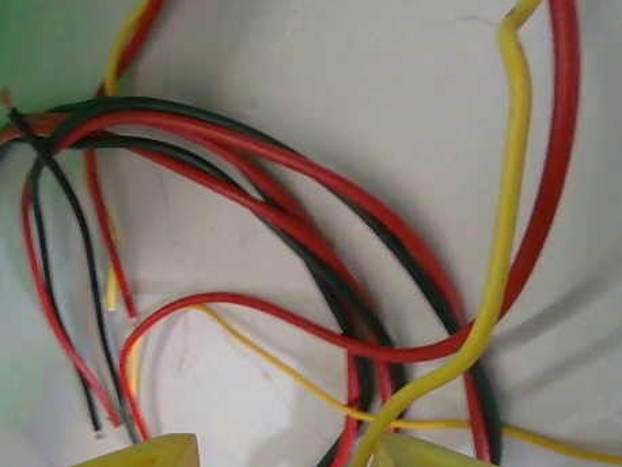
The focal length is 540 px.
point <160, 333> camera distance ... 18.5 cm.
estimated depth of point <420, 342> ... 12.3 cm.
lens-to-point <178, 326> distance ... 17.7 cm.
